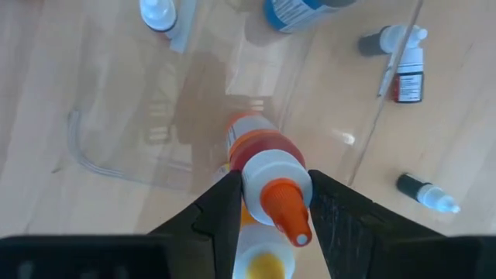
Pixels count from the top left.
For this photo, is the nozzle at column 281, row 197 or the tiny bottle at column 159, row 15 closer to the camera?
nozzle
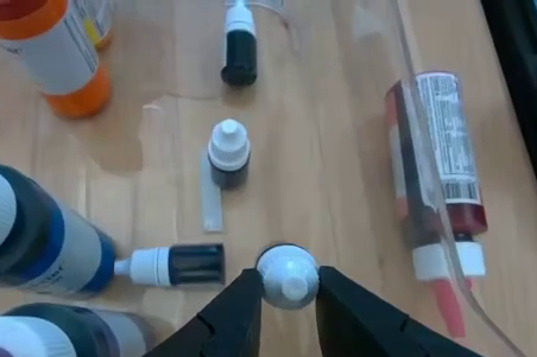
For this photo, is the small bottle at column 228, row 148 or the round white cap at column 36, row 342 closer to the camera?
round white cap
